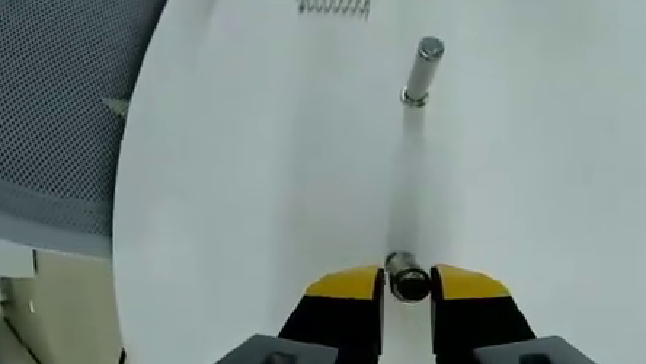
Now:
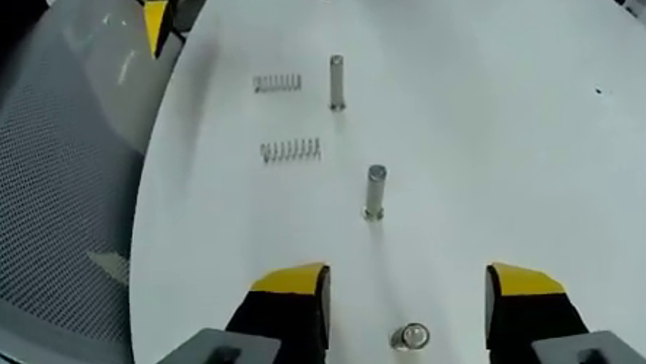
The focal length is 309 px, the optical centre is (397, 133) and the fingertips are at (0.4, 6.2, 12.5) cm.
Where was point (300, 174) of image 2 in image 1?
[340, 31]
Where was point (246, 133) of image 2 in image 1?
out of view
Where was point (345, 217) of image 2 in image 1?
[381, 96]
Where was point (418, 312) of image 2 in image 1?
[433, 238]
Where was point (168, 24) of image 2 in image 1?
out of view
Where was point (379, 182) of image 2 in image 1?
[430, 61]
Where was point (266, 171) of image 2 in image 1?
[301, 21]
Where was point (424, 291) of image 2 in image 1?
[445, 216]
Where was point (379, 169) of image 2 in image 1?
[434, 45]
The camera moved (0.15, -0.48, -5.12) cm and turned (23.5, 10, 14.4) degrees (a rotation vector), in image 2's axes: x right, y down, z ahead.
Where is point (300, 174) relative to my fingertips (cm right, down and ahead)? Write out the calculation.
Same point in image 1: (340, 31)
Lens distortion: small
Corrected for the turn = (340, 31) rotated by (-23.5, -10, -14.4) degrees = (277, 183)
Shift in x = 277 - 300 = -23 px
Pixels from centre = 277 - 397 = -120 px
Depth = (focal length * move right - pixels from centre * move ahead) / shift = (309 * 0.15 - (-120) * (-5.12)) / (-23) = (46.35 - 614.4) / (-23) = -568.05 / (-23) = 24.7 cm
Right of the camera ≈ -8.0 cm
Down from the camera ≈ 3.4 cm
Offset = (right, down, depth) - fingertips = (-8.0, 3.4, 24.7) - (0.4, 6.2, 12.5) = (-8.4, -2.8, 12.2) cm
Between the fingers? no
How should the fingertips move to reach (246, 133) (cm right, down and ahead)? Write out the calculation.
Same point in image 1: out of view, so can't triangulate
Depth ≈ 26.9 cm
Right of the camera ≈ -14.4 cm
Down from the camera ≈ -0.1 cm
Offset = (right, down, depth) - fingertips = (-14.4, -0.1, 26.9) - (0.4, 6.2, 12.5) = (-14.8, -6.3, 14.4) cm
Between the fingers? no
